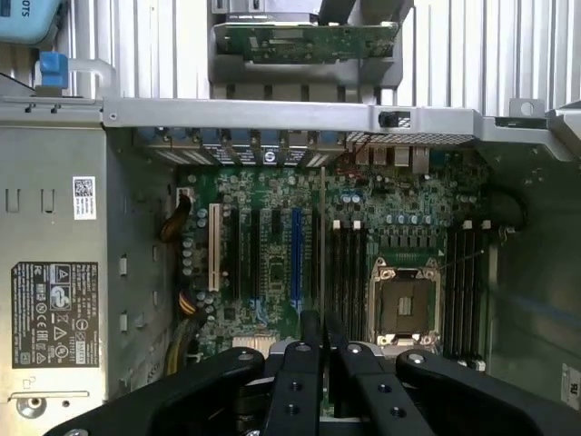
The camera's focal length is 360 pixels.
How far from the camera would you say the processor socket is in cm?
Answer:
about 37.3 cm
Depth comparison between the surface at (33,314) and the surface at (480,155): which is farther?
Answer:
the surface at (480,155)
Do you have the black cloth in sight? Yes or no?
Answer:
no
